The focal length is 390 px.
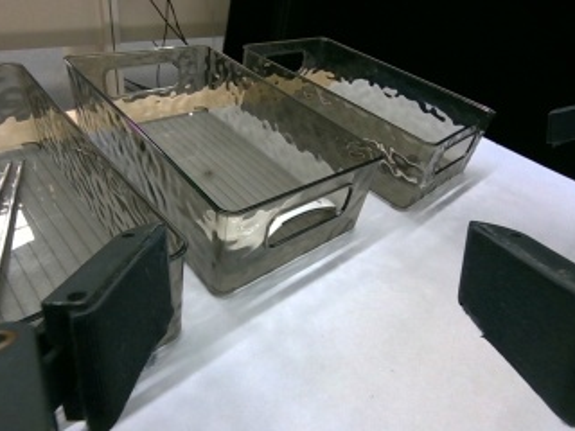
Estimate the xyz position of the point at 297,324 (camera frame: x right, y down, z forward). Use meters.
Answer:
(0.007, 0.073, 0.262)

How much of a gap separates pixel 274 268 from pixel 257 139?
7.09 inches

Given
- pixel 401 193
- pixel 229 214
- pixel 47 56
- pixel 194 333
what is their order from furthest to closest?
pixel 47 56
pixel 401 193
pixel 194 333
pixel 229 214

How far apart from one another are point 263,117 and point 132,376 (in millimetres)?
352

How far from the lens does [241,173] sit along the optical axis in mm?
386

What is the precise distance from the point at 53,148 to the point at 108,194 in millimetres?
118

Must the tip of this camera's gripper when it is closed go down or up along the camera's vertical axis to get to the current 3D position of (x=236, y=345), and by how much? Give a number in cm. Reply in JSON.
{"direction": "down", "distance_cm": 7.3}

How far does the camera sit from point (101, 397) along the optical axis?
0.223 feet

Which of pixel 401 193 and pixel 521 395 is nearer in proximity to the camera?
pixel 521 395

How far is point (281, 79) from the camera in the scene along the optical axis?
43.9 cm

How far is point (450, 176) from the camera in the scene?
0.443 meters

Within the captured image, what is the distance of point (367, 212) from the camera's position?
37.5cm

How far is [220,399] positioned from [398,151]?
26.1cm

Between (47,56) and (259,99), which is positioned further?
(47,56)

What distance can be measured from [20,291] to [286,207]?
0.174 metres

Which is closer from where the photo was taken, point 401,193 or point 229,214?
point 229,214

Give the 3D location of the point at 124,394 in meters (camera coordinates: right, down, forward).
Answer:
(-0.031, 0.035, 0.075)

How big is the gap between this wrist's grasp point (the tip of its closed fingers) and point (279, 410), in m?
0.145

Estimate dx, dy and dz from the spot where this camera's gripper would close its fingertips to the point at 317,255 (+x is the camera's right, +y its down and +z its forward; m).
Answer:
(0.015, 0.025, 0.203)

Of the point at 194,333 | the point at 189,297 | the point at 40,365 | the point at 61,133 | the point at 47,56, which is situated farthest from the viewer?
the point at 47,56

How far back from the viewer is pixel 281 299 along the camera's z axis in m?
0.277

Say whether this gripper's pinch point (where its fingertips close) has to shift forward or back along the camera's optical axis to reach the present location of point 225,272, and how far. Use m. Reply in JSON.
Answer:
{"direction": "forward", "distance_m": 0.140}

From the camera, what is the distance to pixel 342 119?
0.392 m

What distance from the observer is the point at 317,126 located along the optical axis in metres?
0.350

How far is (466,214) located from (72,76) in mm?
402

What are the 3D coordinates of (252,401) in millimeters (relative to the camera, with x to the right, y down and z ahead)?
(-20, 104, 217)

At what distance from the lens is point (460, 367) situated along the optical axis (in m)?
0.258
